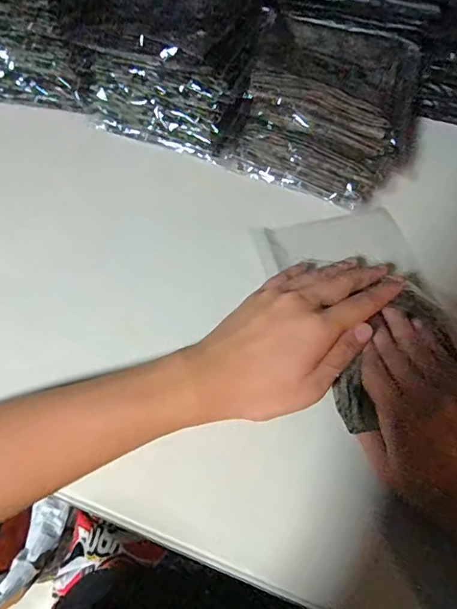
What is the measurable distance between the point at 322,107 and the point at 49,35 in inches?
9.38

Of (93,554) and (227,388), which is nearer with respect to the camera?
(227,388)

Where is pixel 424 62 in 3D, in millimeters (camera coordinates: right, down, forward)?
(182, -225, 416)

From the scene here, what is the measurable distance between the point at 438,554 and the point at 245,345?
0.20 meters

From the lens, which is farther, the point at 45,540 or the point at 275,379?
the point at 45,540

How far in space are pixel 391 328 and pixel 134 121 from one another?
0.995 feet

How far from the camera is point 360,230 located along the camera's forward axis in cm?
42.9

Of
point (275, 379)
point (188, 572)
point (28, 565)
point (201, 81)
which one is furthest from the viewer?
point (28, 565)

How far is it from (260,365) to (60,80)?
0.33 m

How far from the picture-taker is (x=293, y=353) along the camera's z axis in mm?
300

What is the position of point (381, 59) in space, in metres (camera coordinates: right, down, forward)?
(0.136, -0.217, 0.398)

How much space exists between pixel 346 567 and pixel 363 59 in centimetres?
41.4

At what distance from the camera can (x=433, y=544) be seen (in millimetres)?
312

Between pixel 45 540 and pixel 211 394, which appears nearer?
pixel 211 394

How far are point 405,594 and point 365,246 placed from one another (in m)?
0.28

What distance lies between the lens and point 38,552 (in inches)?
22.11

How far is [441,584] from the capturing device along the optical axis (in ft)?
1.00

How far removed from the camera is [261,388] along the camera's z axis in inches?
11.84

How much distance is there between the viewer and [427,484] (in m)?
0.32

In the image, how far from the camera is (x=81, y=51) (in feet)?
1.27

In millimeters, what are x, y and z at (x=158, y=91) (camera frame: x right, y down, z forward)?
(-61, -187, 393)

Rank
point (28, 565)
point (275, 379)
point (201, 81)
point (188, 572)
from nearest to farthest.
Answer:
point (275, 379) → point (201, 81) → point (188, 572) → point (28, 565)

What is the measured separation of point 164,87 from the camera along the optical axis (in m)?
0.39
